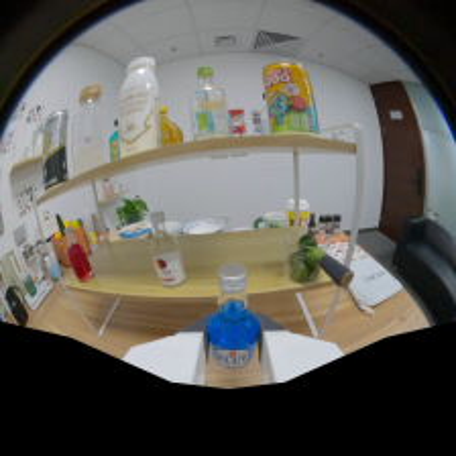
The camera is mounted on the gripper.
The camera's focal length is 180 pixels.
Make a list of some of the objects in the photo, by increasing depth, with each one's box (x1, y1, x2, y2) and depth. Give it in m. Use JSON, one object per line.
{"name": "yellow can", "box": [263, 63, 320, 134], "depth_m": 0.124}
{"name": "clear glass bottle", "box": [191, 67, 230, 140], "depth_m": 0.139}
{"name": "white bottle", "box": [118, 57, 161, 159], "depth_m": 0.145}
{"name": "clear glass bottle", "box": [151, 212, 185, 287], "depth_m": 0.204}
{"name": "clear glass bottle", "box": [159, 106, 183, 147], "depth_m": 0.248}
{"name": "green mug", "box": [252, 212, 289, 230], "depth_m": 0.651}
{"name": "green potted plant", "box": [116, 195, 149, 230], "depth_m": 1.316}

